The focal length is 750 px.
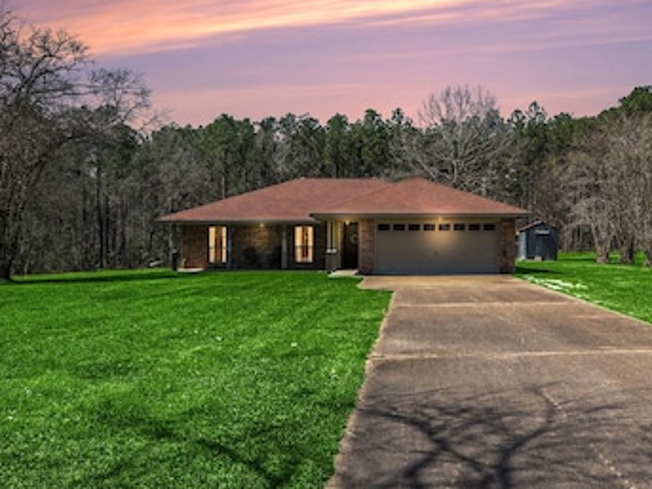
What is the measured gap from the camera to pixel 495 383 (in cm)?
887

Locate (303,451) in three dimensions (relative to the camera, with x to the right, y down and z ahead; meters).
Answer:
(-0.18, 1.68, 6.23)

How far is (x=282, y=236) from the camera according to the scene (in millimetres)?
33914

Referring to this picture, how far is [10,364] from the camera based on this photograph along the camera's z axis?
10883 millimetres

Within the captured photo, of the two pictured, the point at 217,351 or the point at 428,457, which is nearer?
the point at 428,457

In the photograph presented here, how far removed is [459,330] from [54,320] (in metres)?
8.59

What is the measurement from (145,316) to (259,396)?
29.0 ft

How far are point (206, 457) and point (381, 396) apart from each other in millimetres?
2640

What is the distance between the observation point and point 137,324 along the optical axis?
15.2m

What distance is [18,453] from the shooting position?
6.41 meters

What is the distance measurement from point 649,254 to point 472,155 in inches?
834

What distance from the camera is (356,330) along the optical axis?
538 inches

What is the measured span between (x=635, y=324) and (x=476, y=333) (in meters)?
3.41

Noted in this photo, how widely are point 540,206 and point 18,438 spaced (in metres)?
74.9

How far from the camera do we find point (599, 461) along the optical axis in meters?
5.89

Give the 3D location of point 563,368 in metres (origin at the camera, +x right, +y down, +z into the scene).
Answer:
(3.10, 1.60, 9.79)

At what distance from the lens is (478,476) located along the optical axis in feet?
18.1

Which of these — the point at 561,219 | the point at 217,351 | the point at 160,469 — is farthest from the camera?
the point at 561,219

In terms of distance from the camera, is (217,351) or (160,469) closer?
(160,469)

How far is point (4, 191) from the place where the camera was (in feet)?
94.2

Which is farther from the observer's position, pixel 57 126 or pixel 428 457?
pixel 57 126

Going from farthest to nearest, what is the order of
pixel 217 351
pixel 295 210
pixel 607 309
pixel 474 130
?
1. pixel 474 130
2. pixel 295 210
3. pixel 607 309
4. pixel 217 351

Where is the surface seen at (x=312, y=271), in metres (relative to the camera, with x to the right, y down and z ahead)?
(-0.57, 1.14, 32.89)
